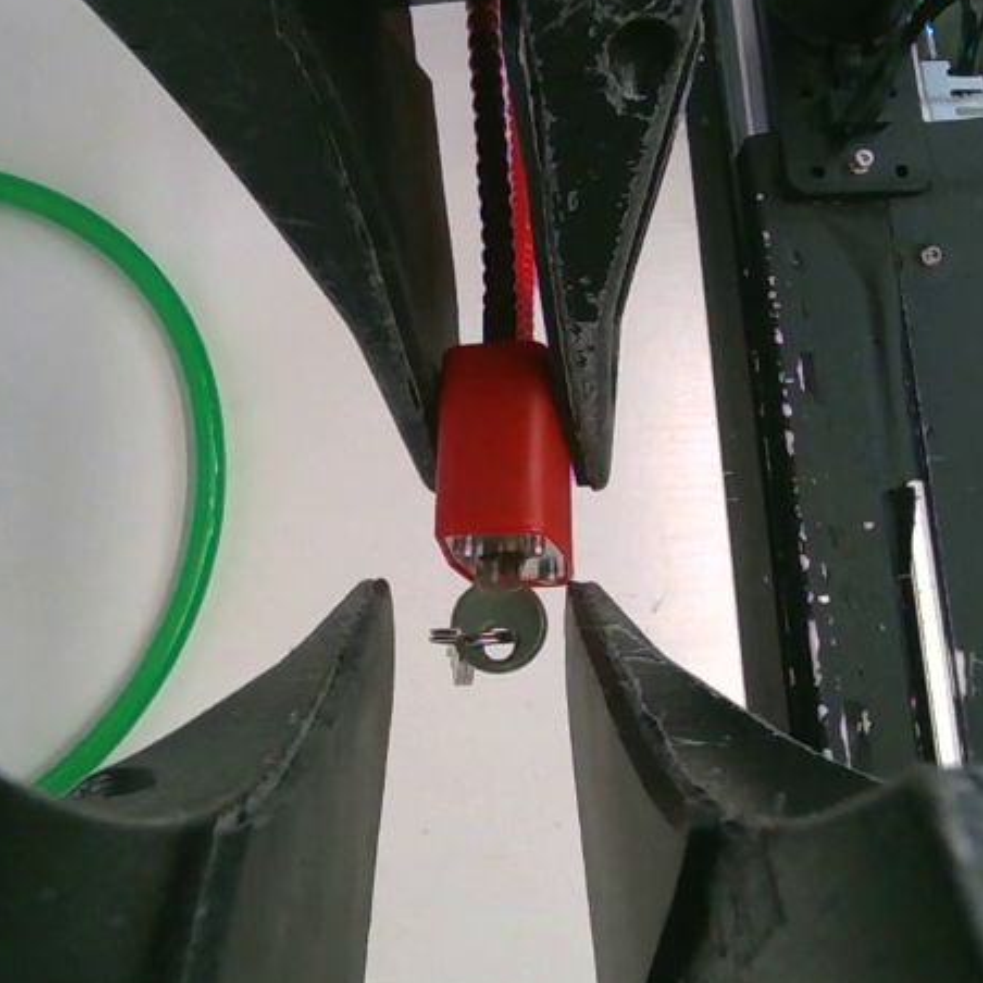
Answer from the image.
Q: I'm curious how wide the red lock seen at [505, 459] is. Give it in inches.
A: My estimate is 0.8 inches.
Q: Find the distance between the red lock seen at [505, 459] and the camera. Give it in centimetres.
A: Approximately 13.4 centimetres.
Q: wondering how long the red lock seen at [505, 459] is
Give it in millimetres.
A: About 33 millimetres.
